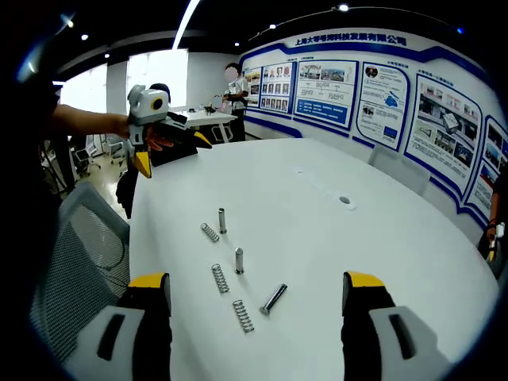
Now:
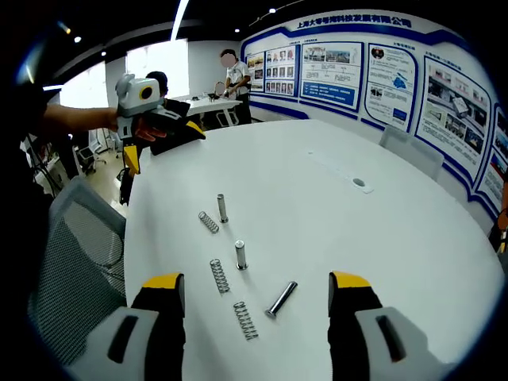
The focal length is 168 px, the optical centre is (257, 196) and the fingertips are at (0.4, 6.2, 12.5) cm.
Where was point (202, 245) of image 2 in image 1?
[204, 252]
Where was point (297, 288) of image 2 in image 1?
[287, 289]
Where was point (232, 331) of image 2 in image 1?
[232, 325]
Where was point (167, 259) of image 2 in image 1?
[171, 264]
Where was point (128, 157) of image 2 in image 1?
[140, 162]
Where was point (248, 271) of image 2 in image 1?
[245, 275]
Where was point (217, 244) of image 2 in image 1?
[218, 251]
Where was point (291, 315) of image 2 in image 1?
[282, 312]
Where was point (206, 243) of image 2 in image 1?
[208, 250]
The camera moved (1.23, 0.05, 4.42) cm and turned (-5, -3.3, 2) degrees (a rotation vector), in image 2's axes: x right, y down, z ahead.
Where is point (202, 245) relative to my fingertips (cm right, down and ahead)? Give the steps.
Match in image 1: (204, 252)
Lens distortion: small
Corrected for the turn = (204, 252) rotated by (5, 3.3, -2) degrees = (217, 237)
Parallax in x = 217 - 202 = 15 px
Pixels from centre = 217 - 257 = -40 px
Depth = (focal length * move right - pixels from centre * move ahead) / parallax = (168 * 1.23 - (-40) * 4.42) / 15 = (206.64 - (-176.8)) / 15 = 383.44 / 15 = 25.6 cm
Right of the camera: about -8.9 cm
Down from the camera: about 8.1 cm
From the fingertips = (right, down, depth) - fingertips = (-8.9, 8.1, 25.6) - (0.4, 6.2, 12.5) = (-9.3, 1.9, 13.1) cm
Between the fingers? no
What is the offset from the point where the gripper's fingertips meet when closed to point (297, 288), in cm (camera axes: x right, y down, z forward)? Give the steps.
Match in image 1: (287, 289)
Lens distortion: too large to triangulate
Depth by eye: about 20.6 cm
Right of the camera: about 5.8 cm
Down from the camera: about 13.0 cm
From the fingertips = (right, down, depth) - fingertips = (5.8, 13.0, 20.6) - (0.4, 6.2, 12.5) = (5.4, 6.8, 8.1) cm
Between the fingers? no
